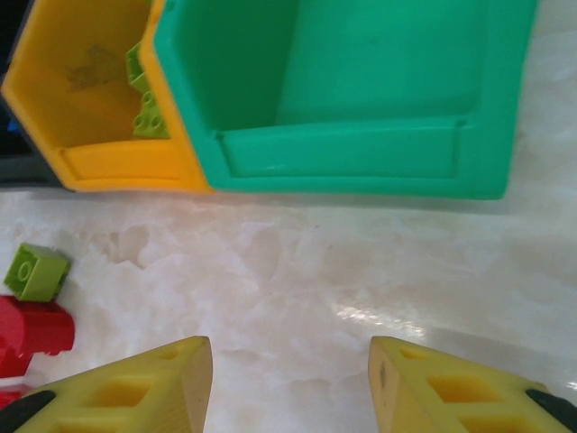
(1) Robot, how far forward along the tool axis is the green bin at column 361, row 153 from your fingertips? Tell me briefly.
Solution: Around 5.7 centimetres forward.
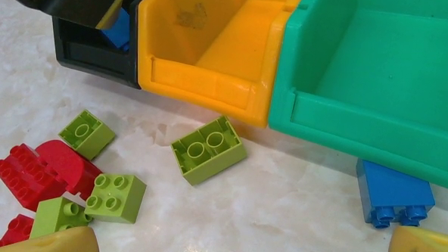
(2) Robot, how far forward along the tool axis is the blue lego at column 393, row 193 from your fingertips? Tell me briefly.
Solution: Around 6.1 centimetres forward.
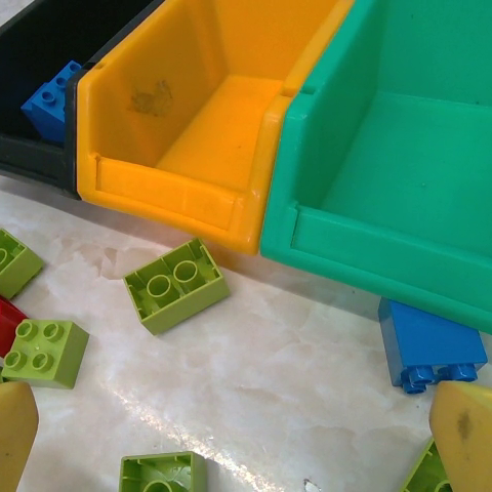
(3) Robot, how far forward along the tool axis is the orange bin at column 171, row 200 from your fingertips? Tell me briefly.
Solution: Around 13.5 centimetres forward.
